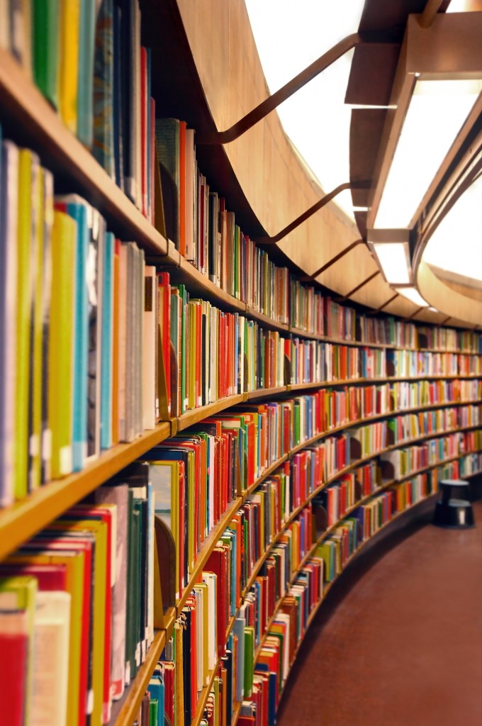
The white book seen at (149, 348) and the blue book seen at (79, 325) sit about 10 in from each other.
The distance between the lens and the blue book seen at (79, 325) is 36 in.
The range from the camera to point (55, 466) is 35 in.
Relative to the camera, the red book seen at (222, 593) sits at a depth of 64 in.
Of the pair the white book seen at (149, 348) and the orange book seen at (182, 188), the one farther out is the orange book.
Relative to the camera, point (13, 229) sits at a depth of 32 in.
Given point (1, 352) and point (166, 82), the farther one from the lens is point (166, 82).
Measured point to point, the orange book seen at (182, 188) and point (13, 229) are 23 in apart.
